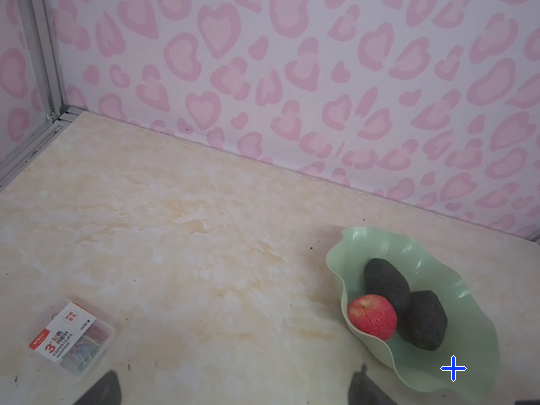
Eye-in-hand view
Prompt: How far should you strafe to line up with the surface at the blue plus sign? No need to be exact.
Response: Just about 27 cm right.

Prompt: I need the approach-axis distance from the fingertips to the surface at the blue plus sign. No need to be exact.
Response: 15 cm more.

